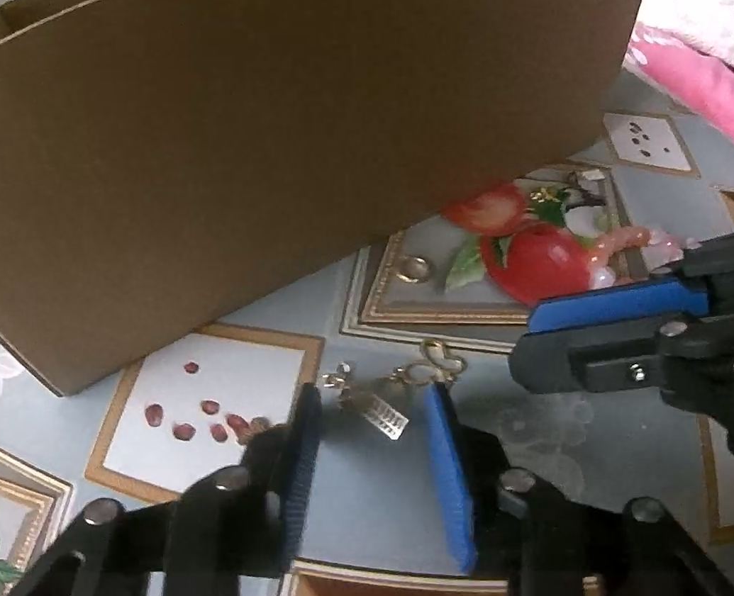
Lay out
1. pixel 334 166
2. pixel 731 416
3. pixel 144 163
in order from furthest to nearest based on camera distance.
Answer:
pixel 334 166, pixel 144 163, pixel 731 416

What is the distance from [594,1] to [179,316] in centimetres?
20.2

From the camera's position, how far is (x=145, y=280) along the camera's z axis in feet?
0.381

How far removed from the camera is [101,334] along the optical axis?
11.9 cm

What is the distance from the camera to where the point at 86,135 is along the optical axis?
76 mm

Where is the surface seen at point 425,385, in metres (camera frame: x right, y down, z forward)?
(0.019, 0.028, 0.136)

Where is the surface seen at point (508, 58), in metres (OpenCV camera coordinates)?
(0.050, -0.085, 0.132)

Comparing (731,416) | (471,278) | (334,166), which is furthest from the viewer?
(471,278)

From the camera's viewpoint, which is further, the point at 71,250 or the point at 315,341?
the point at 315,341

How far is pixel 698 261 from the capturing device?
4.38 inches

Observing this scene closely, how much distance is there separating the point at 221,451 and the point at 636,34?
0.501 meters

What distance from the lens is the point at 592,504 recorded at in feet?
0.359

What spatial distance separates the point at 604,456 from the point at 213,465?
122 millimetres

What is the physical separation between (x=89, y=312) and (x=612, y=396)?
0.171m

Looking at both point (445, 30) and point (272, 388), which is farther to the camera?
point (272, 388)

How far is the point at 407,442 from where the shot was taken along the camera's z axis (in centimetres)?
12.4

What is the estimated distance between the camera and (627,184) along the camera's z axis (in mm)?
204

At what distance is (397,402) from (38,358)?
116 mm

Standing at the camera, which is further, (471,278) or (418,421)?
(471,278)

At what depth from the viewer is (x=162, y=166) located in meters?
0.094

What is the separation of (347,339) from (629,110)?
265 mm

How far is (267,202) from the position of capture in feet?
0.405

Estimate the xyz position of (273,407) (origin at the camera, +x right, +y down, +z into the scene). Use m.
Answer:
(-0.029, 0.034, 0.131)
